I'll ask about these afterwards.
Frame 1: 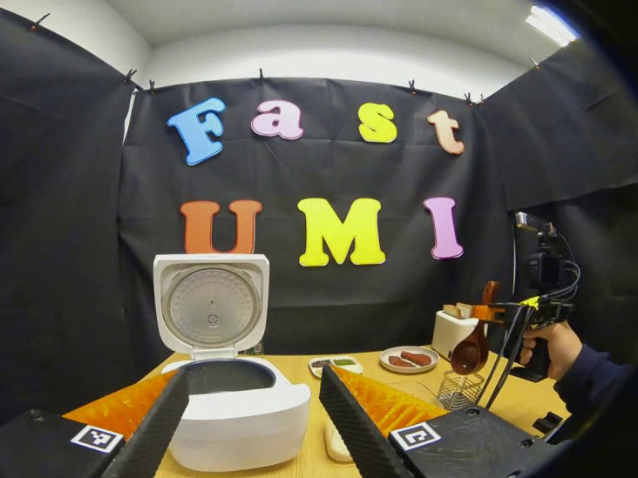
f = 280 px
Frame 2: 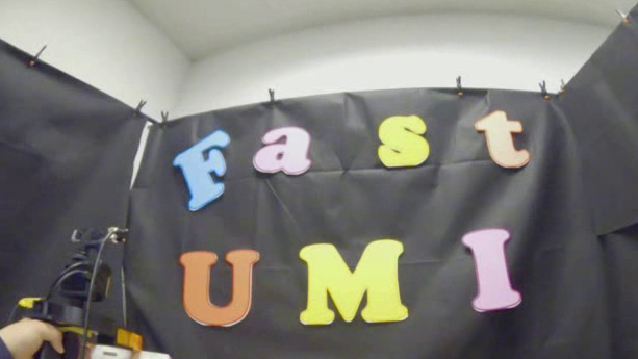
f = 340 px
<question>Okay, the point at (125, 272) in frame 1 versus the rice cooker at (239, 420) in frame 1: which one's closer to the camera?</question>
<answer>That would be the rice cooker at (239, 420) in frame 1.</answer>
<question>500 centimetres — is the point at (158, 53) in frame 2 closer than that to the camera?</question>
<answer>Yes.</answer>
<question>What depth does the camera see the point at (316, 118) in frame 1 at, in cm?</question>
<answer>About 107.5 centimetres.</answer>
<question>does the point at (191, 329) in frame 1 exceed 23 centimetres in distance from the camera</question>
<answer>Yes.</answer>
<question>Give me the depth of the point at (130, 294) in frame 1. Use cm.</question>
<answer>Roughly 83.8 centimetres from the viewpoint.</answer>
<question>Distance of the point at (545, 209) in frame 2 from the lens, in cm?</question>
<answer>Estimated at 100.7 centimetres.</answer>
